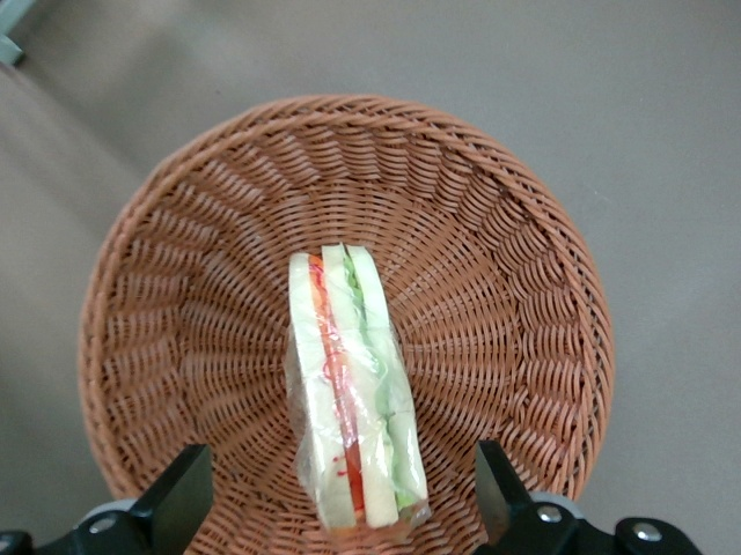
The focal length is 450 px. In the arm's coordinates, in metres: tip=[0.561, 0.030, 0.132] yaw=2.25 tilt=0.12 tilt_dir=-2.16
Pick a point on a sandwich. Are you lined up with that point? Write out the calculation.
Sandwich: pixel (347, 393)
Spot straight below the gripper: (349, 396)
Gap right in the picture ≈ -0.001 m
Gap up in the picture ≈ 0.001 m
Picture right, in the arm's axes = (cos(yaw), sin(yaw)) = (cos(2.25), sin(2.25)) = (-0.628, 0.778)
Picture up, in the arm's axes = (-sin(yaw), cos(yaw)) = (-0.778, -0.628)
Move = gap right × picture right + gap up × picture up = -0.001 × (-0.628, 0.778) + 0.001 × (-0.778, -0.628) = (0.000, -0.001) m
Target = tip + move = (0.561, 0.030) + (0.000, -0.001) = (0.561, 0.029) m
Length of the move = √(0.000² + (-0.001)²) = 0.001 m
Lined up (within 0.02 m)? 0.001 < 0.02, so yes
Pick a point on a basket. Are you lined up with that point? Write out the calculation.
Basket: pixel (498, 278)
Spot straight below the gripper: (349, 396)
Gap right in the picture ≈ 0.087 m
Gap up in the picture ≈ 0.049 m
Picture right, in the arm's axes = (cos(yaw), sin(yaw)) = (cos(2.25), sin(2.25)) = (-0.628, 0.778)
Picture up, in the arm's axes = (-sin(yaw), cos(yaw)) = (-0.778, -0.628)
Move = gap right × picture right + gap up × picture up = 0.087 × (-0.628, 0.778) + 0.049 × (-0.778, -0.628) = (-0.093, 0.037) m
Target = tip + move = (0.561, 0.030) + (-0.093, 0.037) = (0.468, 0.067) m
Length of the move = √((-0.093)² + 0.037²) = 0.100 m
Lined up (within 0.02 m)? 0.100 ≥ 0.02, so no
